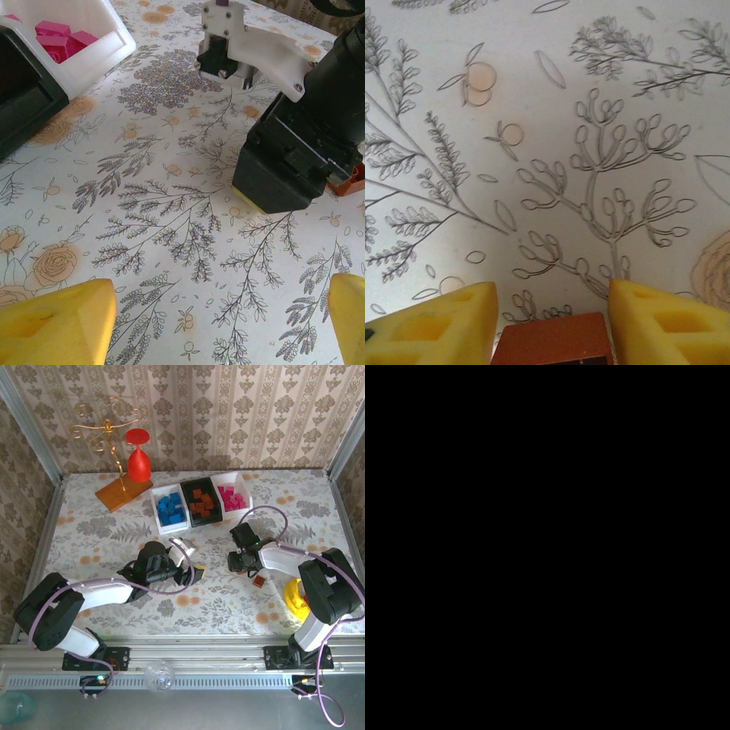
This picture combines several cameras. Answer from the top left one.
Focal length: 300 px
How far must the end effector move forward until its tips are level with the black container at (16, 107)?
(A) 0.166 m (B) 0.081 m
A
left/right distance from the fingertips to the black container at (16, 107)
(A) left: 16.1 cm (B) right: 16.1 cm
A
